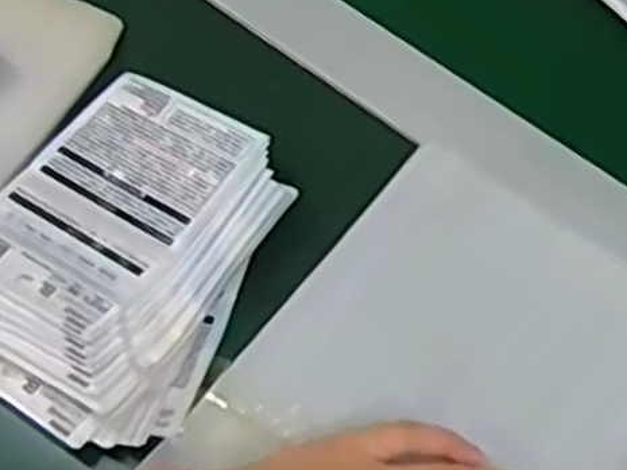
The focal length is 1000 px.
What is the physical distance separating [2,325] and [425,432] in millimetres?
196

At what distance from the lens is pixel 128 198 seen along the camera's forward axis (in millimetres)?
506

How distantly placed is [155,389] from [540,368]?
0.184 m

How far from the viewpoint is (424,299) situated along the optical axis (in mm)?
502

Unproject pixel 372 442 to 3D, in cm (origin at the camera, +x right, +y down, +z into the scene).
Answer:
(2.6, 8.8, 43.5)

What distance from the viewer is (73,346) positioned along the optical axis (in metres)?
0.448

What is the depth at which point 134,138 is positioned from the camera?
0.524m

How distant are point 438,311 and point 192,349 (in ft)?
0.402

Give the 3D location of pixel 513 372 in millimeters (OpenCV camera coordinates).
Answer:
(98, 66, 487)

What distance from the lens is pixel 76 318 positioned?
459 millimetres

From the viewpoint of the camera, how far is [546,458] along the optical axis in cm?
46.6

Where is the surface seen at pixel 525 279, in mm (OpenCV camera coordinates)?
(108, 22, 505)

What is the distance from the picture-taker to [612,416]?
47.4cm

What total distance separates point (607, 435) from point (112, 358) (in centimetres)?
23.0

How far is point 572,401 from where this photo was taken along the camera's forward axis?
18.86 inches

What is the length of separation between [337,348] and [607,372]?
0.131m

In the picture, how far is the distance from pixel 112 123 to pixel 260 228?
10.1 cm

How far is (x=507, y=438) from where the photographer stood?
47.1cm
